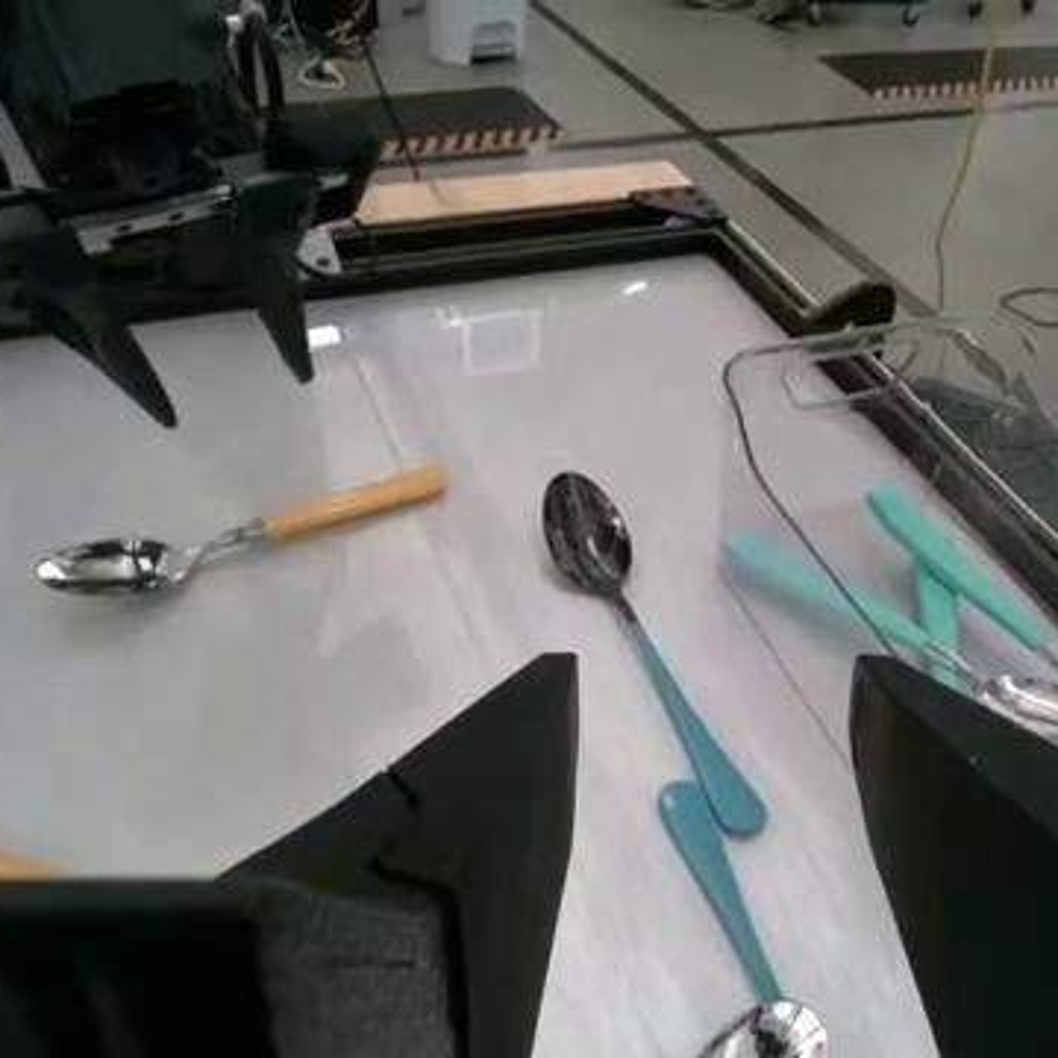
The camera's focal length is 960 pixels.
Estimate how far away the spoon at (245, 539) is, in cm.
44.3
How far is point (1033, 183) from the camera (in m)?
3.227
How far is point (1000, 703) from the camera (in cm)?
42.7
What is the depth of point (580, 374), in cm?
61.1
